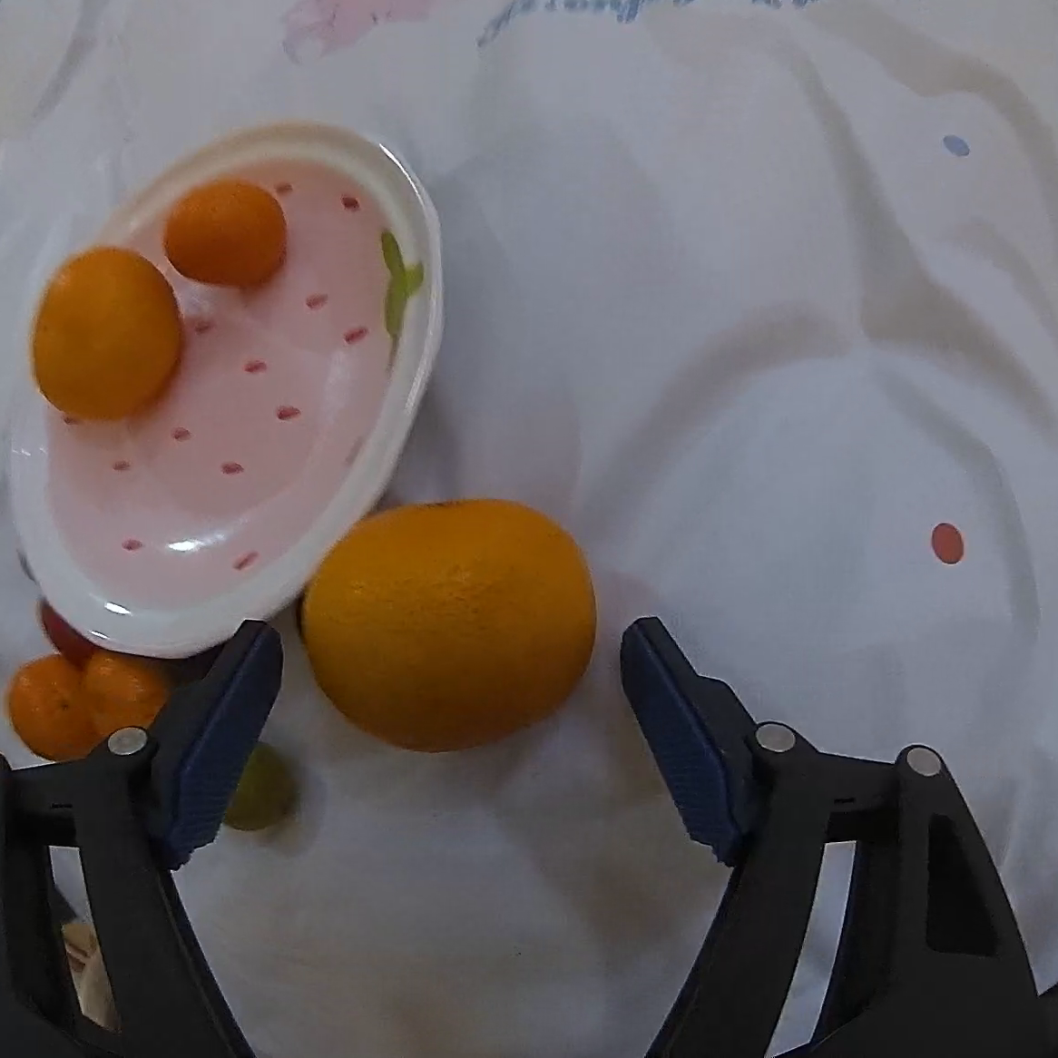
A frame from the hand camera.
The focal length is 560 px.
Input: Suppose a laser rangefinder on the camera measures both. Which reflection returns sooner, the small orange near (225, 233) or the large loose orange near (451, 594)?
Output: The large loose orange
Input: In image pixels, stepping by dx = x of the small orange near (225, 233) minus x of the large loose orange near (451, 594) moves you which way, right or left?
Output: Left
Input: Is it true or false that the small orange near (225, 233) lies on the side of the large loose orange near (451, 594) opposite the left?
Output: False
Input: If you moved straight from the lens to each object at the same pace, which trip, to the small orange near (225, 233) or the large loose orange near (451, 594), would be quicker?
Output: The large loose orange
